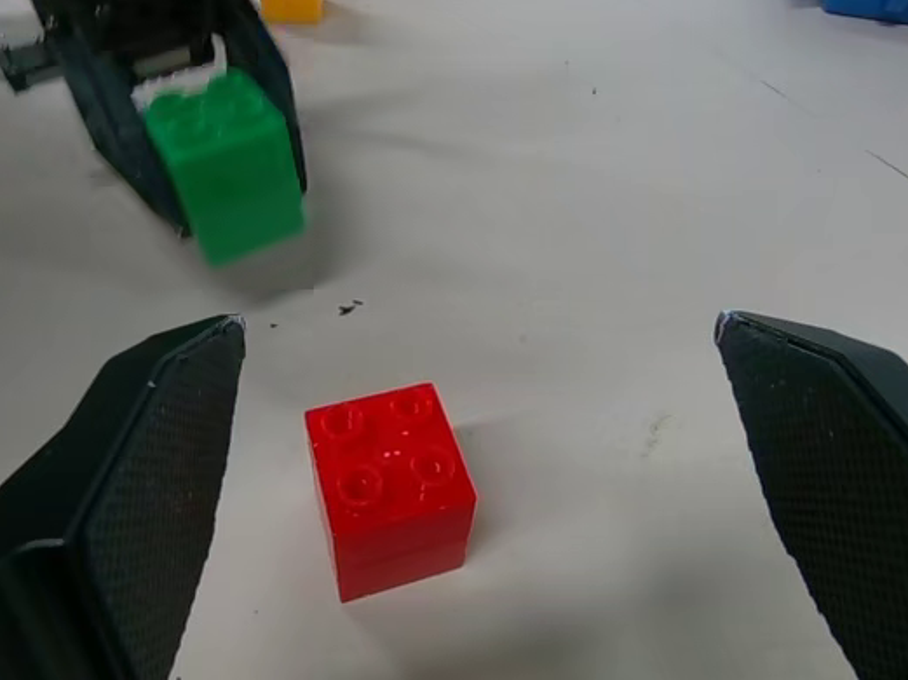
For a 2 cm opening, is the green cube near (222, 138) narrow enough?
=> nope
For my lab report, what is the width of the red cube near (396, 489)?
=> around 3 cm
In terms of distance to the camera, which is greater: the red cube near (396, 489) or the green cube near (222, 138)?
=> the green cube
distance the green cube near (222, 138) and the red cube near (396, 489)
=> around 9 cm
